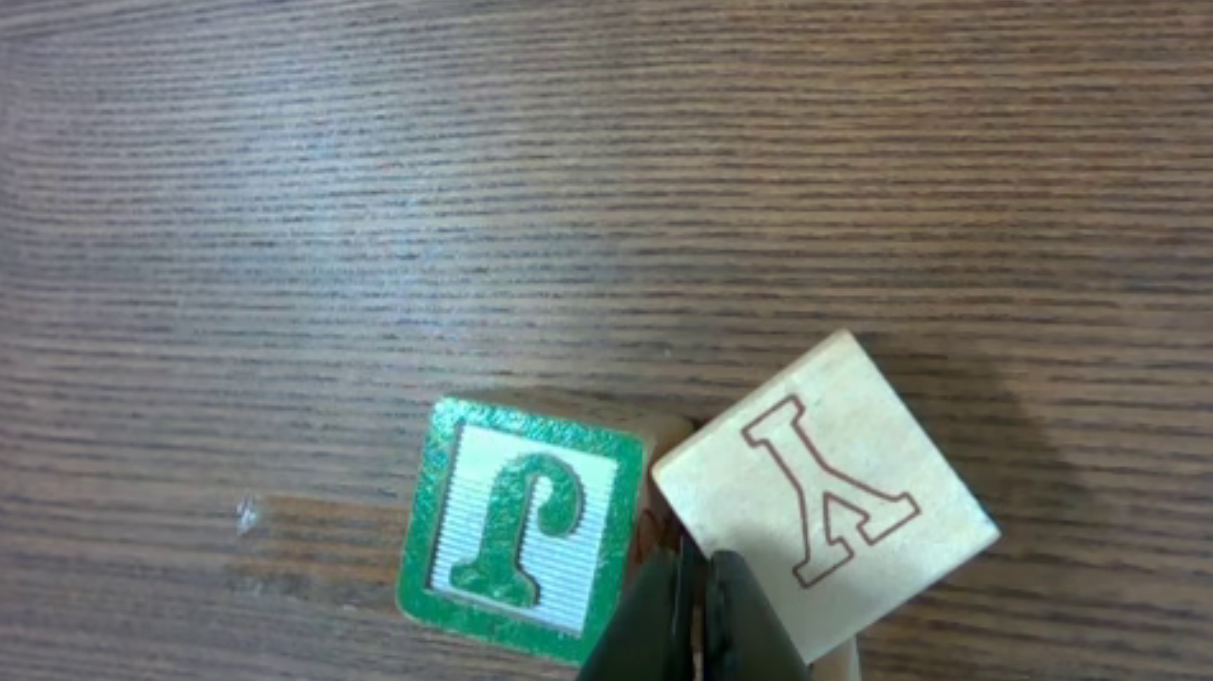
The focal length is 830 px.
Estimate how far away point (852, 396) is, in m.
0.10
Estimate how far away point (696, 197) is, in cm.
13.4
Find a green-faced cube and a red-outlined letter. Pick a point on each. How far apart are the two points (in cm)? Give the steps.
Green-faced cube: pixel (536, 506), depth: about 10.5 cm
Red-outlined letter: pixel (832, 490), depth: about 9.7 cm
Gap in the image plane: about 3.6 cm
Depth gap = 10.5 - 9.7 = 0.8 cm
Straight-line distance = sqrt(gap in the image plane^2 + depth gap^2) = sqrt(3.6^2 + 0.8^2) = 3.7 cm
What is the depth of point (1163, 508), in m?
0.12
